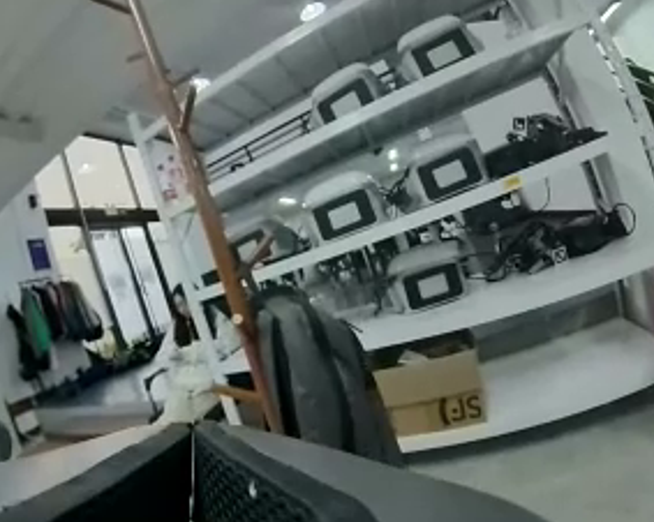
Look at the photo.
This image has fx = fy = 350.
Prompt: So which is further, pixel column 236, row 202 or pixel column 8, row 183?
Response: Pixel column 8, row 183

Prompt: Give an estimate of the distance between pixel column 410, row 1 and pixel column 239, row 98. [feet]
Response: 2.9 ft

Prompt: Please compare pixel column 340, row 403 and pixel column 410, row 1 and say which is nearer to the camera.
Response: Pixel column 340, row 403

